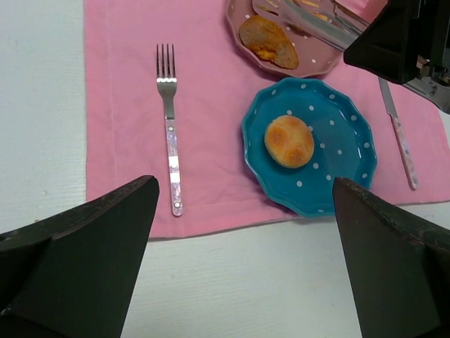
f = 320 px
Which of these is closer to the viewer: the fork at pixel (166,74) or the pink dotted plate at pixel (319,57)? The fork
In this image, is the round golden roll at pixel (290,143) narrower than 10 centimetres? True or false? True
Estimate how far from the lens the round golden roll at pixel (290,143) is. 39.1 centimetres
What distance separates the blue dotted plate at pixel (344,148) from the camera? 45.7 centimetres
